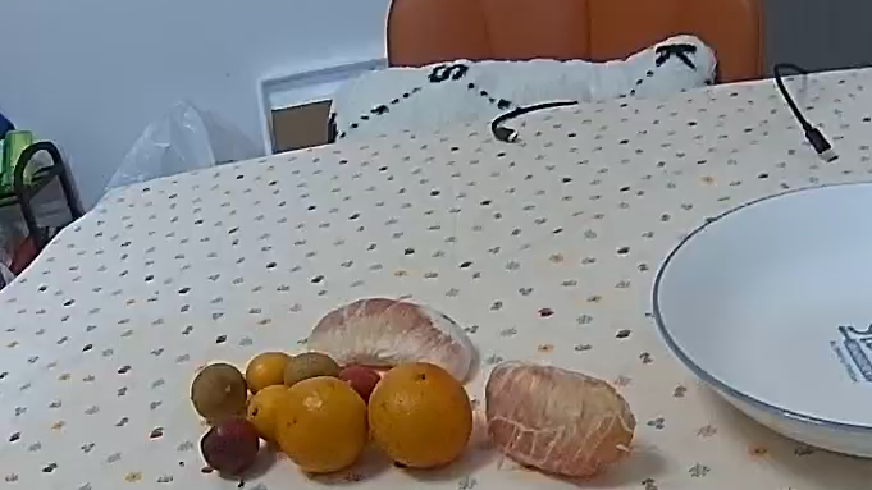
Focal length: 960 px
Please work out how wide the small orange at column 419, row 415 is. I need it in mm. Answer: 40 mm
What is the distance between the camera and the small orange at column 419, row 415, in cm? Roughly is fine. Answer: 36 cm
